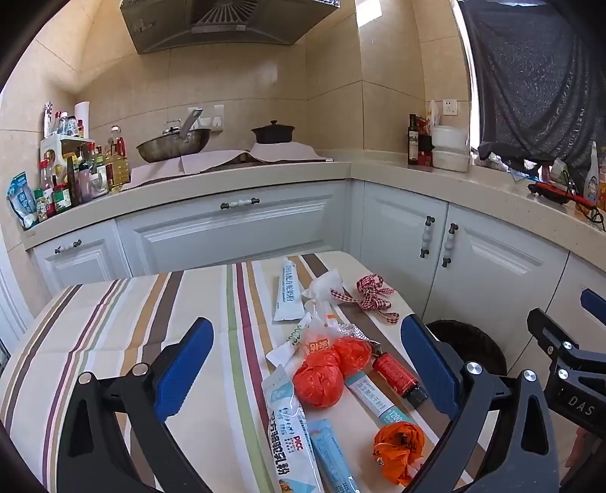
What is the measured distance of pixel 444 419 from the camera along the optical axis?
0.508 feet

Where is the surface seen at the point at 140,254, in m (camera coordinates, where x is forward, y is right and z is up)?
(0.580, -0.506, 0.001)

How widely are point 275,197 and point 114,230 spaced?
52.1 centimetres

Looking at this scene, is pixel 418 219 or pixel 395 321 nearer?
pixel 395 321

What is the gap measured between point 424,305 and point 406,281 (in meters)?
0.102

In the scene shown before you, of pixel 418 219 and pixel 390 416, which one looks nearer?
pixel 390 416

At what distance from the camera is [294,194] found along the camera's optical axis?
0.746m

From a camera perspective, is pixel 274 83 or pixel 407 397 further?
pixel 274 83

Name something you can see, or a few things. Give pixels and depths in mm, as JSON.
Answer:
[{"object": "white tube", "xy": [290, 288], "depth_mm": 355}, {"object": "red bottle", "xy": [398, 373], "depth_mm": 200}, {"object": "white wad", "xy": [326, 286], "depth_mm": 337}, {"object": "wok", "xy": [174, 146], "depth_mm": 663}, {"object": "red checked ribbon", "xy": [373, 297], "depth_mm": 328}, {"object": "striped tablecloth", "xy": [114, 333], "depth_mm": 259}]

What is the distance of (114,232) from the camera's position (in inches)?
19.86

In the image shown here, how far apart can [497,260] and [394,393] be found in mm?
431

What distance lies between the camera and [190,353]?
0.082m

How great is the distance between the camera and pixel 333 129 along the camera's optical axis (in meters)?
1.021

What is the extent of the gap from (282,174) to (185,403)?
649 mm

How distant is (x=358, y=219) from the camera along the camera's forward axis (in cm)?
85.5

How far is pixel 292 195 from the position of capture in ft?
2.440

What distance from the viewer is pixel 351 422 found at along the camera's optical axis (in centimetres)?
17.4

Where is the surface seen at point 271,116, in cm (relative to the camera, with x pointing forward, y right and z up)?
(110.8, -19.2, 75.8)
